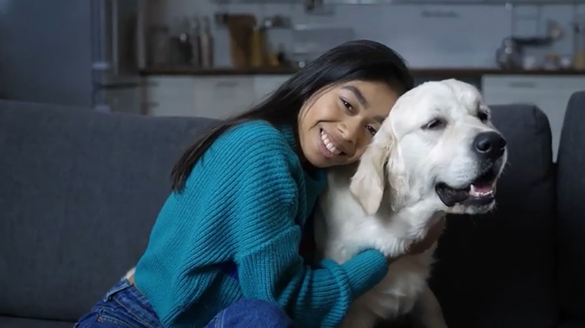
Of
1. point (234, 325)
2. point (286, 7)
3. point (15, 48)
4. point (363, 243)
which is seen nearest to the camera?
point (234, 325)

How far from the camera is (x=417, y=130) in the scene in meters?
1.40

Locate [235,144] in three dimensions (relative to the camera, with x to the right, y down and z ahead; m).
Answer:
(-0.10, -0.03, 1.35)

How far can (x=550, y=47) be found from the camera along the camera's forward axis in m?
4.65

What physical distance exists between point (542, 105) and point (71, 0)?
249 centimetres

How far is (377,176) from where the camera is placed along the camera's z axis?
140 centimetres

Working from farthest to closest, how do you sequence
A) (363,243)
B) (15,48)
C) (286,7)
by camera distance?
(286,7), (15,48), (363,243)

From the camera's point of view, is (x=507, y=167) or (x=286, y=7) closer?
(x=507, y=167)

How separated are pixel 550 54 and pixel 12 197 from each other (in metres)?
3.59

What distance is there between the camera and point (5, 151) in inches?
72.8

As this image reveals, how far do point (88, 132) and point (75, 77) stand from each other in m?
2.09

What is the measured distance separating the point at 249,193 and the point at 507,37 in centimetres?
373

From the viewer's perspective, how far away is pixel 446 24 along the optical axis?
4734mm

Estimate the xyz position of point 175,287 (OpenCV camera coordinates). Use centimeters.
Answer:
(-21, 22, 135)

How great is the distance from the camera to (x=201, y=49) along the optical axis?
470 centimetres

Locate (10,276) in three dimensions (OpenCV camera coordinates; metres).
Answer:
(-0.68, 0.27, 1.82)

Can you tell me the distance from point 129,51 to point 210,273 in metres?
3.10

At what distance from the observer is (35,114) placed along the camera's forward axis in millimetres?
1880

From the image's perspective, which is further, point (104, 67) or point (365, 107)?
point (104, 67)

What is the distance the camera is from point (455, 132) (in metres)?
1.35

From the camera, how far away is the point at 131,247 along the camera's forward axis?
1.79 metres

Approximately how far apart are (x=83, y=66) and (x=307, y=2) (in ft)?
5.18

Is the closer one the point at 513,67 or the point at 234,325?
the point at 234,325
